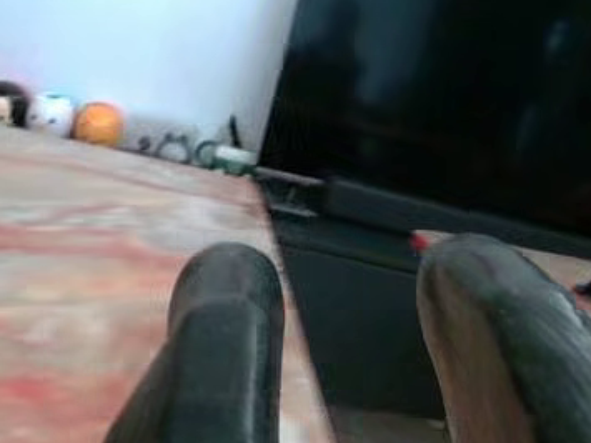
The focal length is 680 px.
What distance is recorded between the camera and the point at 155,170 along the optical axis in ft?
2.75

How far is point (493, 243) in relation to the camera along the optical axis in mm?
95

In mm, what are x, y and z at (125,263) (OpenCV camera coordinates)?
(-138, 34, 526)

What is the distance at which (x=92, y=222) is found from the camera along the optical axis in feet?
1.96

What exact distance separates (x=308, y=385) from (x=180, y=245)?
0.24 m

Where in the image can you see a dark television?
(521, 82)

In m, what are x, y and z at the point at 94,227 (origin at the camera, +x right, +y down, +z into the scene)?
(-0.181, 0.005, 0.586)

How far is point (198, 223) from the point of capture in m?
0.68

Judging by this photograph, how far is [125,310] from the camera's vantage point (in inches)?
17.55

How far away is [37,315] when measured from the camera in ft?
1.33

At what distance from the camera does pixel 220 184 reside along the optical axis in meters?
0.85

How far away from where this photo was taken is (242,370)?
7.0cm

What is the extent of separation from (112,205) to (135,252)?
0.13 metres
